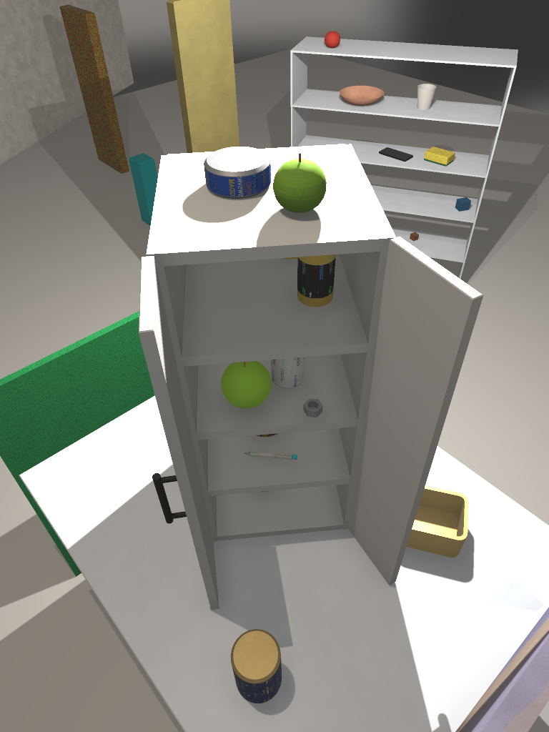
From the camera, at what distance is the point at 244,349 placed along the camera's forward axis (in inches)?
27.80

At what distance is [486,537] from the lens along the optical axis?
3.377 ft

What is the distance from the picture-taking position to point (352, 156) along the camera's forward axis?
759mm

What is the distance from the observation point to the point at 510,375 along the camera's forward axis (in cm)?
228.5

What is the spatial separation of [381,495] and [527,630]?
355 mm

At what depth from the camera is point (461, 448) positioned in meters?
2.017

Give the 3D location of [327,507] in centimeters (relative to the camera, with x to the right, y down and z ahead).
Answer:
(10.4, 28.1, 106.4)

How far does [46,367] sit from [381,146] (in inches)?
75.30

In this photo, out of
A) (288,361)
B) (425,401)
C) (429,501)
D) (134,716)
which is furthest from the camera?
(134,716)

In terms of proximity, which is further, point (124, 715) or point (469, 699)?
point (124, 715)

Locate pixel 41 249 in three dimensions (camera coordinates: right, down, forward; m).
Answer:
(-1.344, -0.675, 3.100)

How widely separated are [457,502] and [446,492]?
3.2cm

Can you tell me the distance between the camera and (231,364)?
2.686ft

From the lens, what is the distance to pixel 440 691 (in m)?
0.844

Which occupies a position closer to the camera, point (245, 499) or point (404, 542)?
point (404, 542)

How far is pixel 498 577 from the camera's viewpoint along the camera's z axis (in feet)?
3.192

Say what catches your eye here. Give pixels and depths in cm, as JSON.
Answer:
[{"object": "nut", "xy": [312, 411], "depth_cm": 81.5}]

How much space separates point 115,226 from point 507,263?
2.273 m
